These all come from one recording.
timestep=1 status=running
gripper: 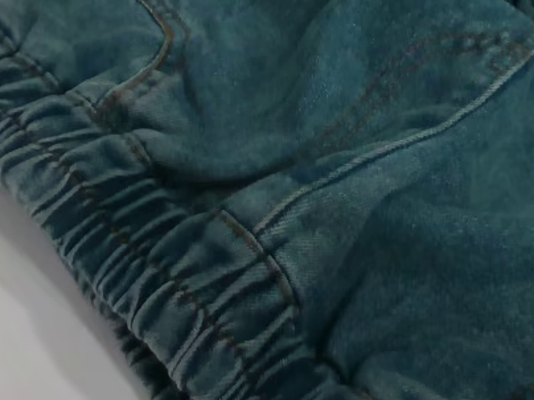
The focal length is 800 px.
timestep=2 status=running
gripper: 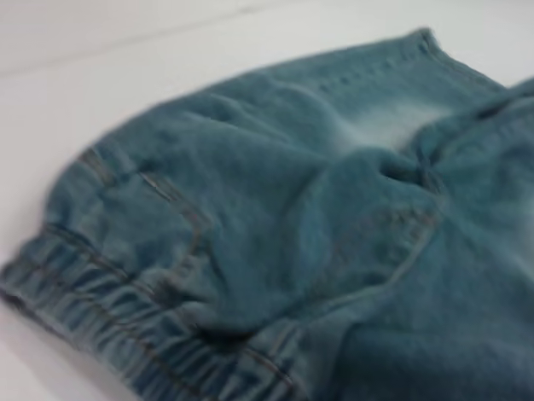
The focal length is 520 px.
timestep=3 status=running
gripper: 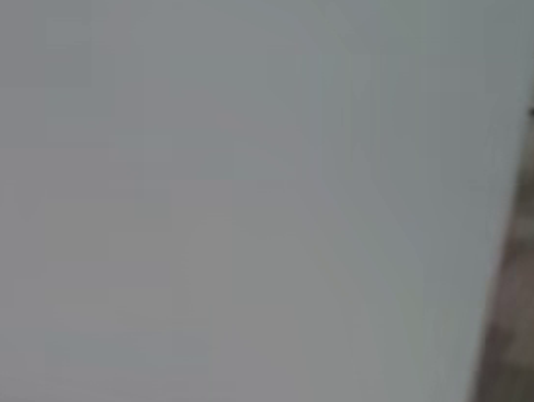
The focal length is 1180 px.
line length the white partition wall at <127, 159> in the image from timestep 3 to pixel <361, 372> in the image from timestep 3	8 inches
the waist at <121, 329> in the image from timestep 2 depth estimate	10 inches
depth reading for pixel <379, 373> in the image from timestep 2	10 inches
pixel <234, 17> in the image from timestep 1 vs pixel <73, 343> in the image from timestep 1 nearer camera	pixel <73, 343> in the image from timestep 1
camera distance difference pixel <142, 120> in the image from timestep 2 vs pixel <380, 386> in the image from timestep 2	4 inches
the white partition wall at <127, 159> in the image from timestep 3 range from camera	32 inches
